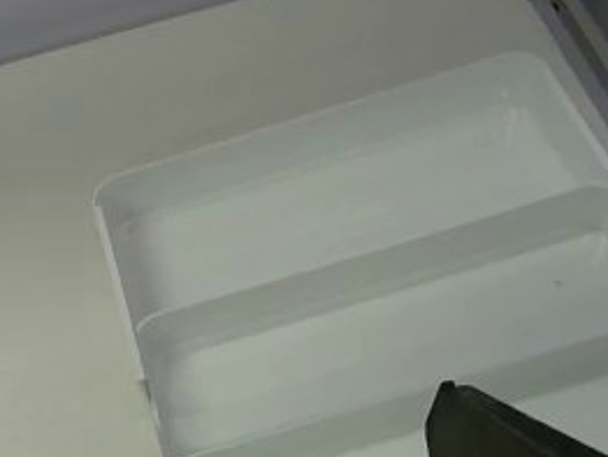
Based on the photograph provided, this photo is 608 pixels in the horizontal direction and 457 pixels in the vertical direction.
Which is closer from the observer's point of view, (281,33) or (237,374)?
(237,374)

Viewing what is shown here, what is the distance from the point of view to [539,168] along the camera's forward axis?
0.55 metres

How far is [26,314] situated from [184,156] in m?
0.13

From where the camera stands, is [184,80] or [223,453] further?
[184,80]

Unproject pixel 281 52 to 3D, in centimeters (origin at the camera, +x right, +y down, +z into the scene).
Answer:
(-1.6, -11.8, 62.8)

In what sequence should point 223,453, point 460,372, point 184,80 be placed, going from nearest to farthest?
point 223,453 → point 460,372 → point 184,80

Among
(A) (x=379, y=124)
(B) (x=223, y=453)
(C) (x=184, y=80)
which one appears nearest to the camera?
(B) (x=223, y=453)

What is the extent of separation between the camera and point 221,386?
0.48m

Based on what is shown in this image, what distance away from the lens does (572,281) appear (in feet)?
1.67

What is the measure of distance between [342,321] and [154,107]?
206mm

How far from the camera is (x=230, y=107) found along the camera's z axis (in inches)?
23.72

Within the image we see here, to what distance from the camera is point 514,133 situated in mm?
570

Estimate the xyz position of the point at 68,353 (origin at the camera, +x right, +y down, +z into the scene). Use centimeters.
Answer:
(-13.2, 7.0, 50.1)

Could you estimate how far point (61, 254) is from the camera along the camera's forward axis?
542mm

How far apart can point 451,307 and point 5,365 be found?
9.75 inches

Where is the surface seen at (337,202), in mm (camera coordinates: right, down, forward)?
(18, -15, 548)

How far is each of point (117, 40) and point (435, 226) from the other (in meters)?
0.27

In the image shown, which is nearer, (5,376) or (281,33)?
(5,376)

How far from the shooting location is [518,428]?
0.12 metres

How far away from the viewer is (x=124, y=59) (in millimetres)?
638

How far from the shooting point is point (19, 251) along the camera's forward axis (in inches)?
21.47

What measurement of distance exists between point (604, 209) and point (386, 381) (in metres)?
0.15

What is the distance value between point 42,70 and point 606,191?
1.232 ft
